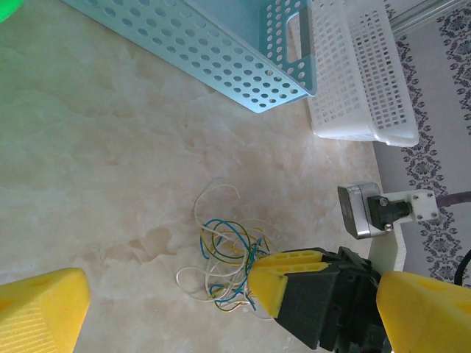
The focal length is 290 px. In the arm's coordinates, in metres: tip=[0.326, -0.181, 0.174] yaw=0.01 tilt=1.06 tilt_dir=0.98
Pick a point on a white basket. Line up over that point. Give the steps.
White basket: at (362, 103)
Going straight down, the gripper lands at: (71, 282)
Offset right in the picture ≈ 0.286 m
Offset up in the picture ≈ 0.231 m
Picture right, in the arm's axes = (cos(yaw), sin(yaw)) = (cos(0.01), sin(0.01)) = (1.000, 0.010)
Picture up, in the arm's axes = (-sin(yaw), cos(yaw)) = (-0.010, 1.000)
Move = offset right · picture right + offset up · picture up = 0.286 · (1.000, 0.010) + 0.231 · (-0.010, 1.000) = (0.284, 0.234) m
Target = tip + move = (0.326, -0.181) + (0.284, 0.234) = (0.610, 0.053) m
Distance to move = √(0.284² + 0.234²) = 0.368 m
Lined up to begin with (within 0.02 m)? 0.368 ≥ 0.02, so no
